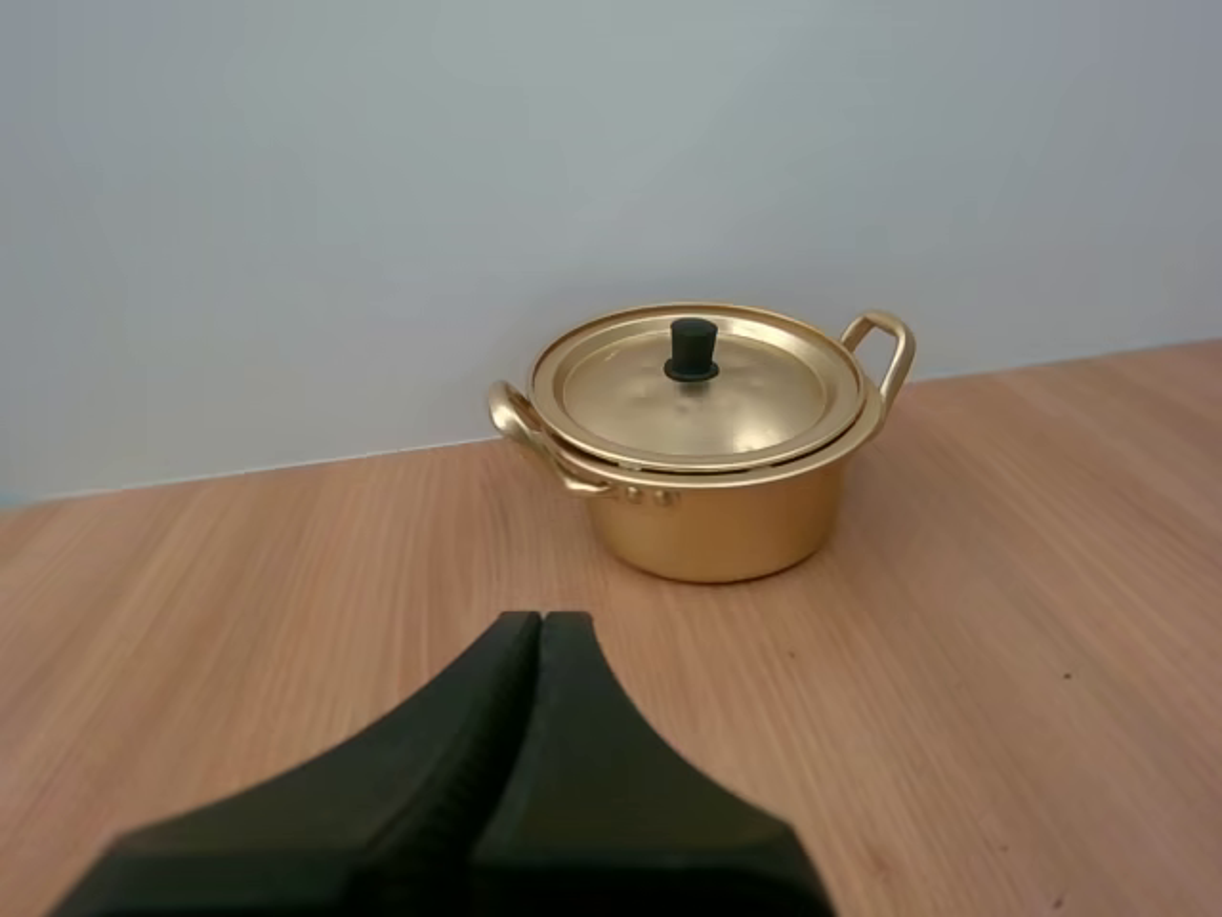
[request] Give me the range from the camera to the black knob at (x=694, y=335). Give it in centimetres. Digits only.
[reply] 35.3
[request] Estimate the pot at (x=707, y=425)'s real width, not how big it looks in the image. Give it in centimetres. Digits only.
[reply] 15.3
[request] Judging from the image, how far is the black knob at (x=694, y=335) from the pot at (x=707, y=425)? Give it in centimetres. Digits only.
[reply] 4.7
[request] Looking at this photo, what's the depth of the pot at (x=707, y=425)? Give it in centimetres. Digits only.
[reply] 33.5
